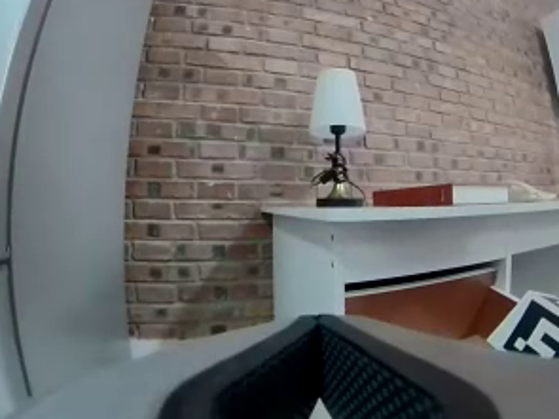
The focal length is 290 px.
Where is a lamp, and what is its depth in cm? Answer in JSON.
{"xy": [340, 118], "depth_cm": 72.7}
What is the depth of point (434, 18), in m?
1.16
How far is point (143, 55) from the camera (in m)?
0.78
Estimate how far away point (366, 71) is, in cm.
101.0
